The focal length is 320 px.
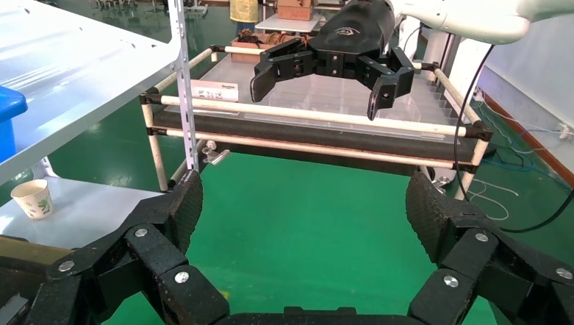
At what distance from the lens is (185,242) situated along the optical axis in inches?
5.02

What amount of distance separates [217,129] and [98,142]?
1.653m

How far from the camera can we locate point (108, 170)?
201.6cm

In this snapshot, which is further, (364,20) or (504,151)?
(504,151)

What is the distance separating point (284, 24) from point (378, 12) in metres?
3.406

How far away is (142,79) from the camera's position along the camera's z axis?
51.8 centimetres

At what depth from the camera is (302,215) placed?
68.3 cm

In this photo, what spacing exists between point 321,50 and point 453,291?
0.281 m

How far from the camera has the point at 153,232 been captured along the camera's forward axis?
10.5 centimetres

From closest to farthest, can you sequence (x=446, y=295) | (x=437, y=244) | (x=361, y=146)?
(x=446, y=295), (x=437, y=244), (x=361, y=146)

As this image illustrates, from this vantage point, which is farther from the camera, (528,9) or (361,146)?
(361,146)

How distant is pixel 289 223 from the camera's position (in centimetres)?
66.1

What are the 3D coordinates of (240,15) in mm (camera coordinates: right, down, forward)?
(-554, -1760, 3834)

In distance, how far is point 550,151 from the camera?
2166 mm

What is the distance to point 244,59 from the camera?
1561 mm

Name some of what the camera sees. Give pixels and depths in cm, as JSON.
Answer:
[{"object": "paper cup", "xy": [34, 198], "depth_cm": 76.8}]

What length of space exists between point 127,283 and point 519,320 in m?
0.124

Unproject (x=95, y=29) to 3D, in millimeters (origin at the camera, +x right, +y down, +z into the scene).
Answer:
(-386, -270, 645)
